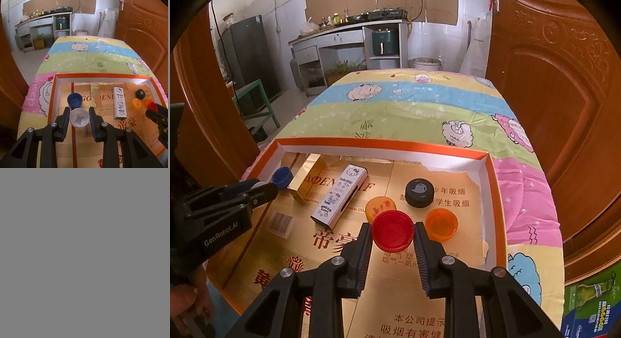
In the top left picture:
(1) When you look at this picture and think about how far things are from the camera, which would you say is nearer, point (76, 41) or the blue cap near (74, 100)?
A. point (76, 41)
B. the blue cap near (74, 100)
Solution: B. the blue cap near (74, 100)
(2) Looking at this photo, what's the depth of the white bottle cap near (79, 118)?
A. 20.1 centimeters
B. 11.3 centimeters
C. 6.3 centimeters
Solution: B. 11.3 centimeters
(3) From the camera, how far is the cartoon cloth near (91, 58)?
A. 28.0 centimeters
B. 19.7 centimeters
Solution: A. 28.0 centimeters
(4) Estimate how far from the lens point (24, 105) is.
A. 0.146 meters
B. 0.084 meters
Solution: A. 0.146 meters
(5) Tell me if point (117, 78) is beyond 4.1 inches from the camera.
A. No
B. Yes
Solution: B. Yes
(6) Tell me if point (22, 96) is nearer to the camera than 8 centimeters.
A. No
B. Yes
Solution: A. No
